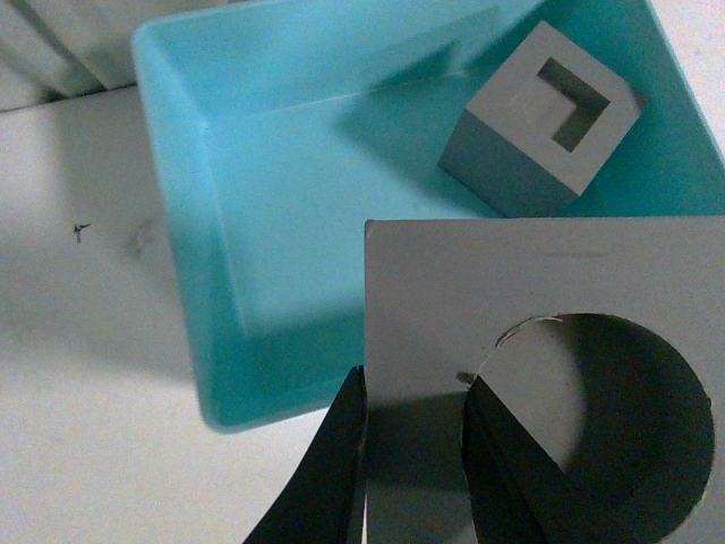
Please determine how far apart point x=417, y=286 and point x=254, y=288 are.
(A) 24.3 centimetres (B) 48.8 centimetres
A

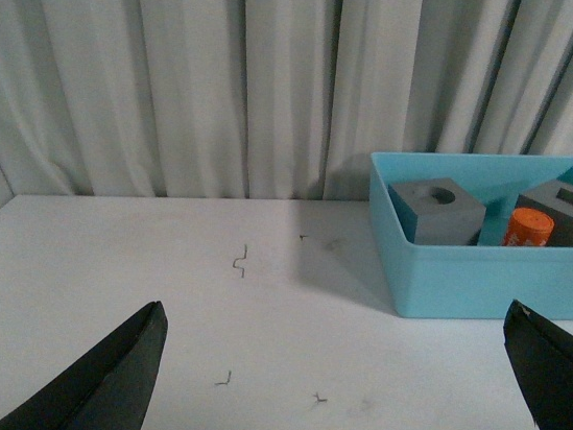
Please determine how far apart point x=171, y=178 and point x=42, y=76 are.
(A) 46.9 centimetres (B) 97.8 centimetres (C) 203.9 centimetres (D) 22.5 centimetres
D

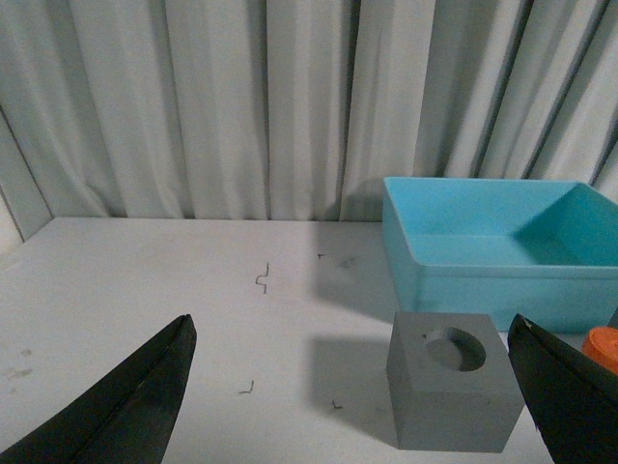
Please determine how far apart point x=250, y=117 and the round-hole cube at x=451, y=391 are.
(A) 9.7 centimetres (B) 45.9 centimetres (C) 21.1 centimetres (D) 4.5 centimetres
B

